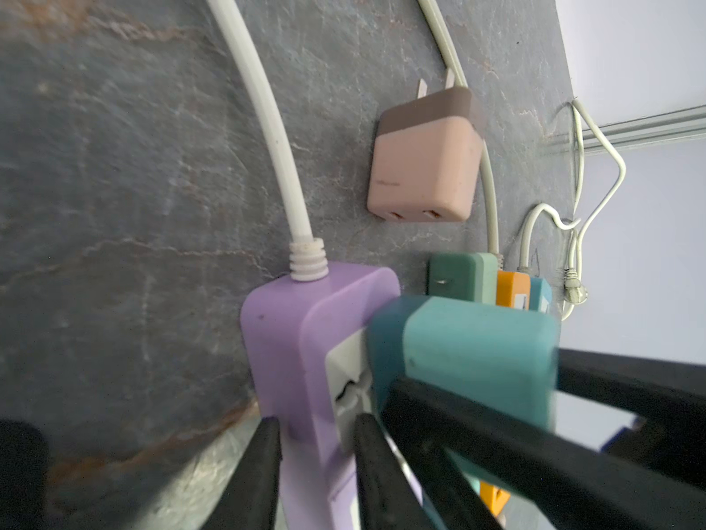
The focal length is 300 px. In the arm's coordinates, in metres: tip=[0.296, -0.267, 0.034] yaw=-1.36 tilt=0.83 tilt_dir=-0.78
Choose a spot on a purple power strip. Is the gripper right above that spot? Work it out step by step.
Purple power strip: at (297, 318)
Spot straight below the gripper: (307, 436)
Offset right in the picture ~ -0.010 m
Offset up in the picture ~ 0.037 m
Picture right, in the arm's axes = (cos(yaw), sin(yaw)) = (cos(-1.36), sin(-1.36)) = (0.209, -0.978)
Picture up, in the arm's axes = (-sin(yaw), cos(yaw)) = (0.978, 0.209)
Move = offset right * picture right + offset up * picture up = -0.010 * (0.209, -0.978) + 0.037 * (0.978, 0.209) = (0.034, 0.018) m
Target = tip + move = (0.296, -0.267) + (0.034, 0.018) = (0.330, -0.249) m
Length of the move = sqrt(0.034**2 + 0.018**2) = 0.038 m
Lined up (within 0.02 m)? 0.038 >= 0.02, so no
